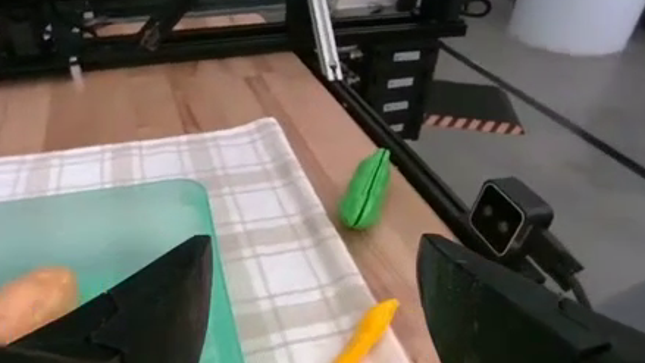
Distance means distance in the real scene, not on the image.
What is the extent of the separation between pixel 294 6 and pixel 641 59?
3.445m

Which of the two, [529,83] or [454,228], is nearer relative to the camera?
[454,228]

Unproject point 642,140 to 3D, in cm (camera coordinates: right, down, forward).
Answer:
(150.2, -19.6, 241.8)

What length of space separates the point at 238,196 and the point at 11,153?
0.236 meters

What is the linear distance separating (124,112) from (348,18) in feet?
1.257

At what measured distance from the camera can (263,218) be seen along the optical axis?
38.7cm

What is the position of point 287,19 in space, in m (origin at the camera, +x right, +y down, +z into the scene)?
(-0.052, -0.230, 0.673)

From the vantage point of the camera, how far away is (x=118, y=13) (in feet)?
2.215

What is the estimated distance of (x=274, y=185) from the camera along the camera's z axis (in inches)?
16.55

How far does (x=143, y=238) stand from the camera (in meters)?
0.327

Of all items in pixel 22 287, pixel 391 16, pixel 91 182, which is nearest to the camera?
pixel 22 287

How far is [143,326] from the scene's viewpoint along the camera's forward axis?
63 mm

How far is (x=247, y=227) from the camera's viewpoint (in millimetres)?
376

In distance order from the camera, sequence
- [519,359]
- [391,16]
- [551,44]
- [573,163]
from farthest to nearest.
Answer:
1. [551,44]
2. [573,163]
3. [391,16]
4. [519,359]

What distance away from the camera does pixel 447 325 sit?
9.0cm

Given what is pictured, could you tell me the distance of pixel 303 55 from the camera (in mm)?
675

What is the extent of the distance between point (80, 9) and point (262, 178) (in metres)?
0.475

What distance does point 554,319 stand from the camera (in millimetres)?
71

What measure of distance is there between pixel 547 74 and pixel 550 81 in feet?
0.335

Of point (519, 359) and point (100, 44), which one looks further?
point (100, 44)

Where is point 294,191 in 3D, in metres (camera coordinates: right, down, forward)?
(-0.026, 0.009, 0.412)

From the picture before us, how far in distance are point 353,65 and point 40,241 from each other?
0.555 meters

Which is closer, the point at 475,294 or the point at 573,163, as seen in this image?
the point at 475,294
